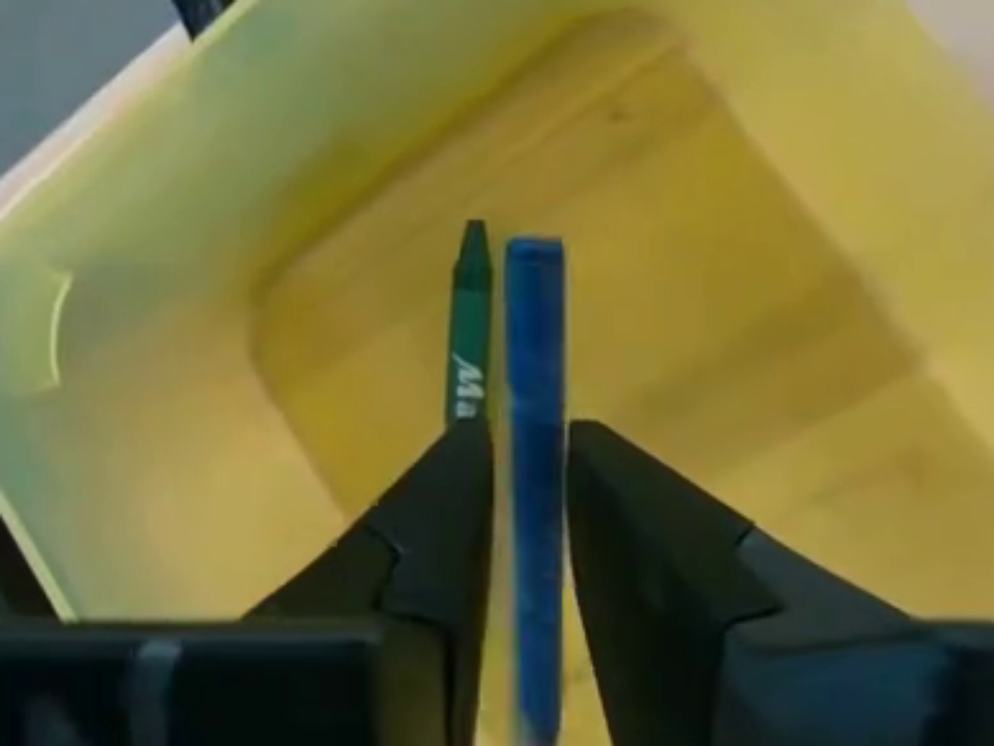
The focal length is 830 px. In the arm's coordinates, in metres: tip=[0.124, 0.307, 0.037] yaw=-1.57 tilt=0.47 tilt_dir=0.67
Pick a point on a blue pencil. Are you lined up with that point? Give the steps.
Blue pencil: at (537, 315)
Going straight down, the gripper lands at: (597, 423)
Error right in the image: about 0.000 m
Error up in the image: about 0.020 m
Image right, in the arm's axes = (cos(yaw), sin(yaw)) = (cos(-1.57), sin(-1.57)) = (0.001, -1.000)
Image up, in the arm's axes = (-sin(yaw), cos(yaw)) = (1.000, 0.001)
Move = error right * image right + error up * image up = 0.000 * (0.001, -1.000) + 0.020 * (1.000, 0.001) = (0.020, 0.000) m
Target = tip + move = (0.124, 0.307) + (0.020, 0.000) = (0.144, 0.307) m
Distance to move = sqrt(0.020^2 + 0.000^2) = 0.02000 m
Lined up (within 0.02 m)? 0.02000 >= 0.02, so no
